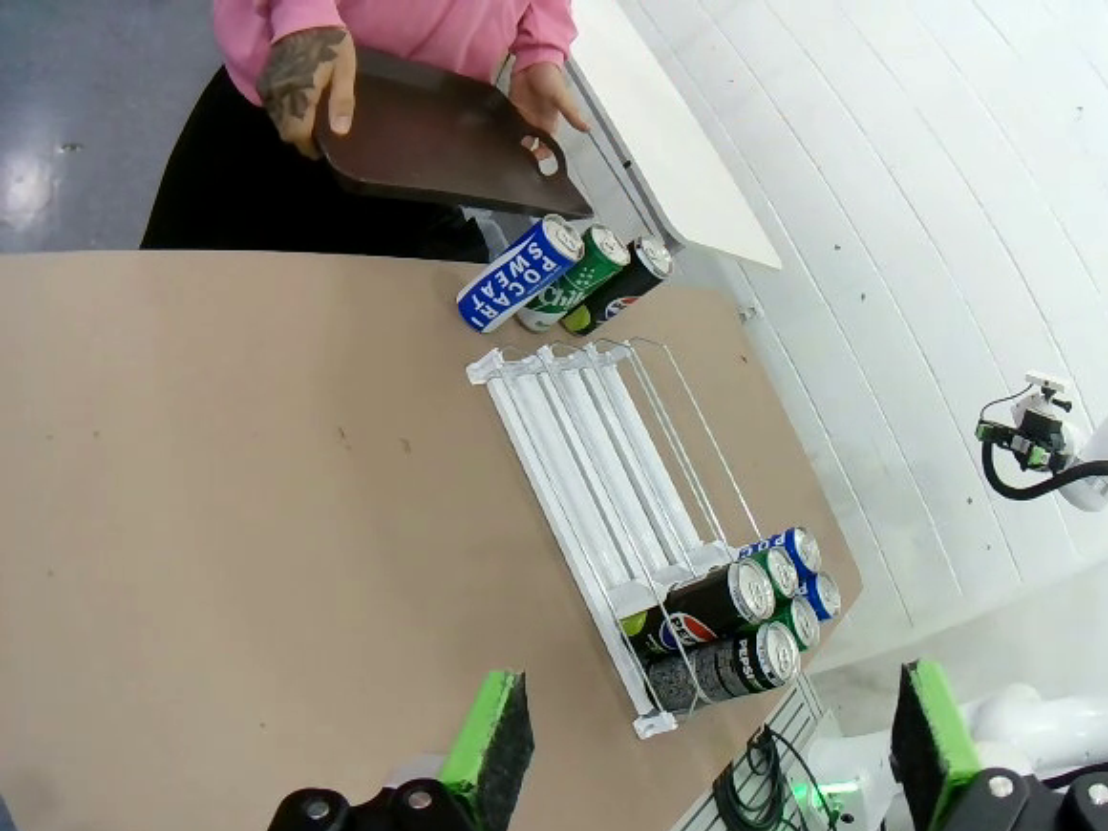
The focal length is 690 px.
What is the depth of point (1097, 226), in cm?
148.3
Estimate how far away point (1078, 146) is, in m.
1.472
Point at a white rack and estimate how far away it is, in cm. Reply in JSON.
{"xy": [625, 530], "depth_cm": 69.8}
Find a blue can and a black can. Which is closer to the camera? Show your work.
Blue can: pixel (549, 249), depth ≈ 60.0 cm
Black can: pixel (732, 600), depth ≈ 54.3 cm
Comparison: 54.3 < 60.0
Closer to the camera: black can
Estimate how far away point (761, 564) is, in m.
0.606
